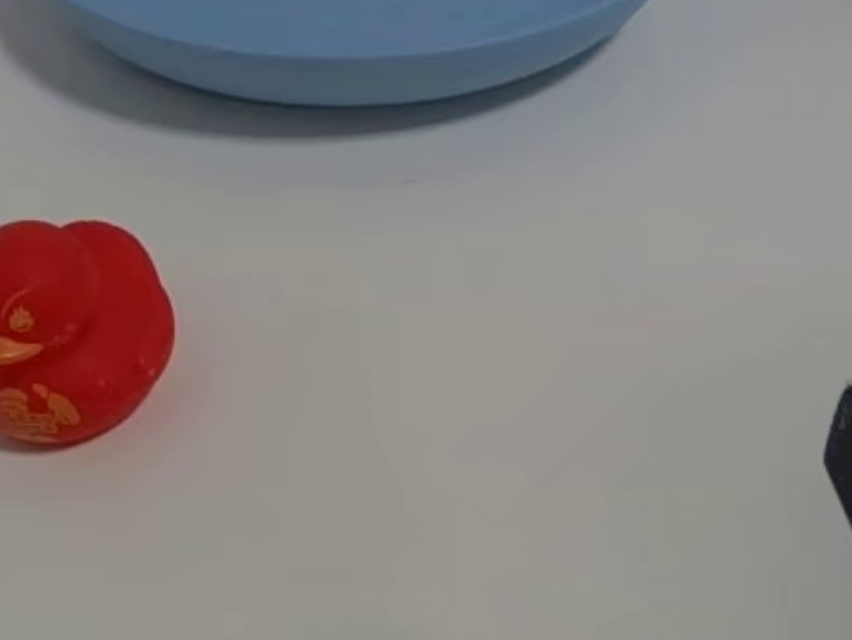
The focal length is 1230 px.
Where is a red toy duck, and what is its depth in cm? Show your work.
Position in the image: (59, 333)
Edge pixels: (60, 225), (60, 447)
Apparent size = 447 - 225 = 222 px
Actual size ≈ 4.3 cm
Distance from the camera = focal length * actual size / apparent size = 1230 * 4.3 / 222 = 23.8 cm
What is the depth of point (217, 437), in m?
0.248
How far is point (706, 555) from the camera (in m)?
0.221
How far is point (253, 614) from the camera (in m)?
0.217
